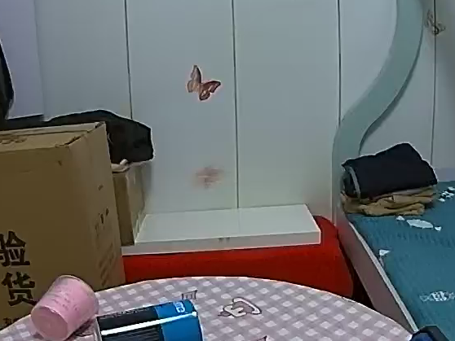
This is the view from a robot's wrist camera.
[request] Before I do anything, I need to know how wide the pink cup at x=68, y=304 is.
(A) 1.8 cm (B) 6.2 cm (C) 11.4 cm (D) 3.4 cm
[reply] B
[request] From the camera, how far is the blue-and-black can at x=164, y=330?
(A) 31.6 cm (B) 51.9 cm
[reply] B
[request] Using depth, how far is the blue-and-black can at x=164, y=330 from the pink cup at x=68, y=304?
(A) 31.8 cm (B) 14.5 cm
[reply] B
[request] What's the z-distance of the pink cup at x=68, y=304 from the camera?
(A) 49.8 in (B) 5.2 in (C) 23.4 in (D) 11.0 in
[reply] C
